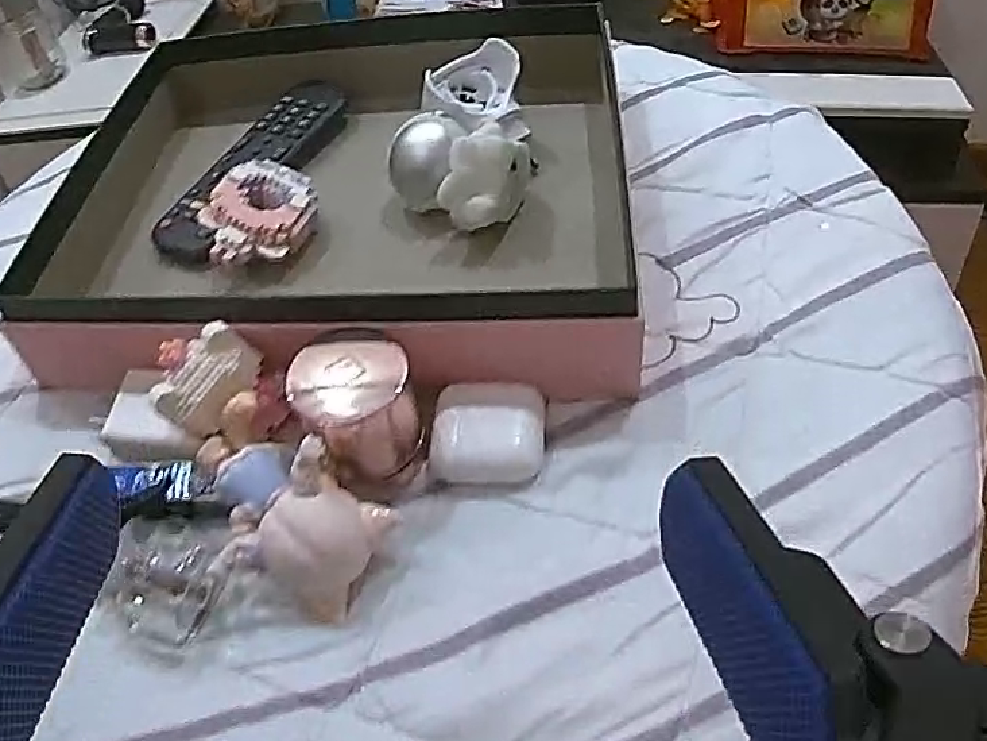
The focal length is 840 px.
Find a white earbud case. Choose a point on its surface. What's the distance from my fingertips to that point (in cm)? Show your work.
Where the fingertips would meet: pixel (392, 483), depth ≈ 12.9 cm
White earbud case: pixel (490, 435), depth ≈ 30.3 cm
Forward = object depth - fingertip depth = 30.3 - 12.9 = 17.4 cm
Right of the fingertips ≈ 3.7 cm
Down from the fingertips ≈ 3.1 cm
Straight-line distance = sqrt(forward^2 + right^2 + down^2) = sqrt(17.4^2 + 3.7^2 + 3.1^2) = 18.1 cm
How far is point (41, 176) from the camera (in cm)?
53.4
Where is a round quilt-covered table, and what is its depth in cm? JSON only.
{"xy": [469, 732], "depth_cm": 23.2}
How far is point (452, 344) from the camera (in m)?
0.312
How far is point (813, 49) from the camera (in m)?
1.024
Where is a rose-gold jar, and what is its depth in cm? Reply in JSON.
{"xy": [355, 408], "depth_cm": 28.7}
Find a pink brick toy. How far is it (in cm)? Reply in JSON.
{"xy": [267, 212], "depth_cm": 40.6}
